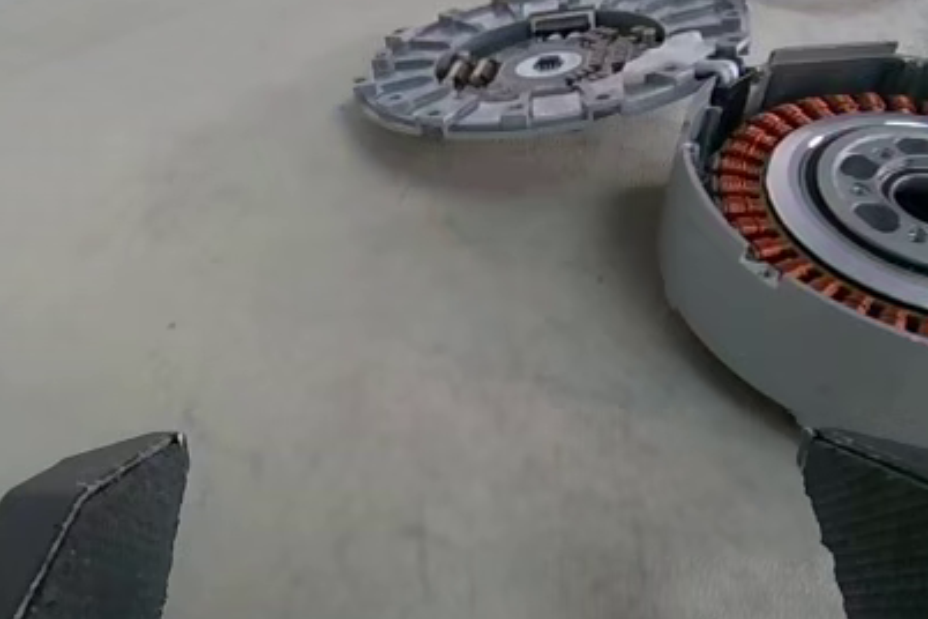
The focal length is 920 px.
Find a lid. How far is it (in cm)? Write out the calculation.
Pixel: (566, 56)
Edges: (355, 83), (747, 32)
Span in pixels = √((747 − 355)² + (83 − 32)²) = 395 px
Real span ≈ 7.4 cm
Depth = focal length × real span ÷ span in pixels = 920 × 7.4 ÷ 395 = 17.2 cm
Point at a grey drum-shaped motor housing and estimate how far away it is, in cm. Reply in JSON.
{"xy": [834, 363], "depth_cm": 11.8}
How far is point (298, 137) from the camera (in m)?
0.188
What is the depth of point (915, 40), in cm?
20.8
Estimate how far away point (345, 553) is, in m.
0.120
